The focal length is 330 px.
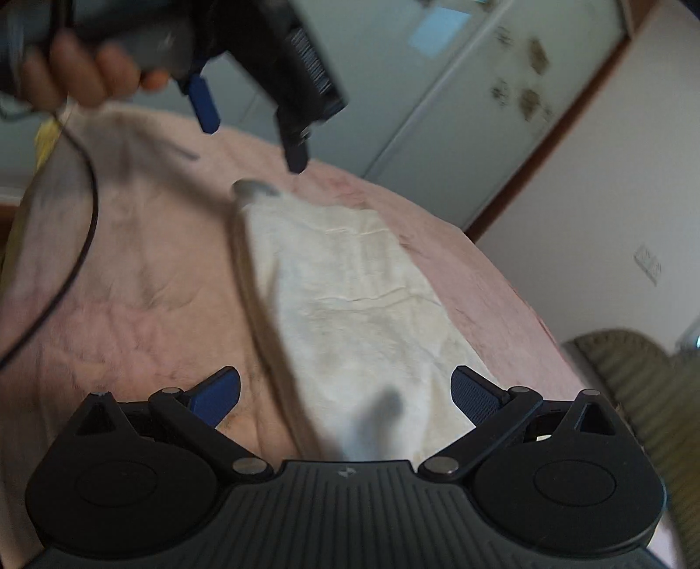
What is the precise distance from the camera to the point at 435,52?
0.75 metres

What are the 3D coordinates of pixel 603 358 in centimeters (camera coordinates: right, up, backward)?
(111.6, -27.7, -110.8)

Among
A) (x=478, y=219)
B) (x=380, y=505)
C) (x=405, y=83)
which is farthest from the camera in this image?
(x=478, y=219)

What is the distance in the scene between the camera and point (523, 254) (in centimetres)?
148.1

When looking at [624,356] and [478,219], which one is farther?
[478,219]

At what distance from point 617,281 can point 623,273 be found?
0.05 metres

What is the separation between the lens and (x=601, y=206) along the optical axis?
3.889 ft

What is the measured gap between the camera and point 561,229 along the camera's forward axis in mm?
1336

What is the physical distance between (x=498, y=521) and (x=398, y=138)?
3.589 feet

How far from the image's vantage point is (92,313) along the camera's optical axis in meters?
0.14

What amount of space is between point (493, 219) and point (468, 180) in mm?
368

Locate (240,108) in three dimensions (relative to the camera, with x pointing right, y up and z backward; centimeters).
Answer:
(-26.3, 44.2, -64.3)

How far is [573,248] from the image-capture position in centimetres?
128.8

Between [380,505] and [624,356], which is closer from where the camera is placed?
[380,505]

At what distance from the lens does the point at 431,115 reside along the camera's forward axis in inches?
37.60

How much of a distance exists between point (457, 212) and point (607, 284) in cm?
82.6

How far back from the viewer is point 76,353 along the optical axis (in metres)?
0.12
